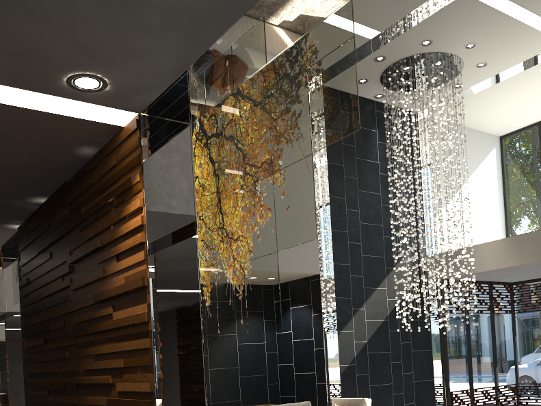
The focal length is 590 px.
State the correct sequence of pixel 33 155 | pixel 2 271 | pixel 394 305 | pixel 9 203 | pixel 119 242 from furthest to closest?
pixel 394 305, pixel 2 271, pixel 9 203, pixel 33 155, pixel 119 242

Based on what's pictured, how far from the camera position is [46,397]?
4636 millimetres

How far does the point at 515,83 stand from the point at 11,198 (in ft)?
29.4

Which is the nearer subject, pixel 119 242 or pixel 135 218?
pixel 135 218

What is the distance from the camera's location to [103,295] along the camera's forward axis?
3.58m

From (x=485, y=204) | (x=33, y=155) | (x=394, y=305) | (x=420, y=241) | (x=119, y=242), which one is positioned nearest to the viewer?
(x=119, y=242)

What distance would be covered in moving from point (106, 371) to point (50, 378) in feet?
4.24

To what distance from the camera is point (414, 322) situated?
10.5 m

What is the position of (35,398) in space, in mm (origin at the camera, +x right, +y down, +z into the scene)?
(-2072, 1679, 4939)

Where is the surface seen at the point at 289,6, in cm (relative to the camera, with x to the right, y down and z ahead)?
(7, -73, 253)

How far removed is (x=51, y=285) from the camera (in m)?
4.60

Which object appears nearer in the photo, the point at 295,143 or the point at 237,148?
the point at 295,143

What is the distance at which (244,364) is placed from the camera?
977 cm

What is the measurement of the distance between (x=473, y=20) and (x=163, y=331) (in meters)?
7.42

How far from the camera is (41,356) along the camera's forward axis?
4727 mm

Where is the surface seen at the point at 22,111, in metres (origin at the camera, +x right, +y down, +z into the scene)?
(-1.28, -0.45, 3.26)

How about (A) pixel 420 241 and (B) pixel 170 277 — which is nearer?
(B) pixel 170 277

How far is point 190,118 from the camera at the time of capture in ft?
11.4

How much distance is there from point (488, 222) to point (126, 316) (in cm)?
1065

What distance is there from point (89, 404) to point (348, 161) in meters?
7.44

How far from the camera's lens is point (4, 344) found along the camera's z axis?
6.56 m

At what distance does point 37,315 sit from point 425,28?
6691mm

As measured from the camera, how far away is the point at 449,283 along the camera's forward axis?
11.2 m
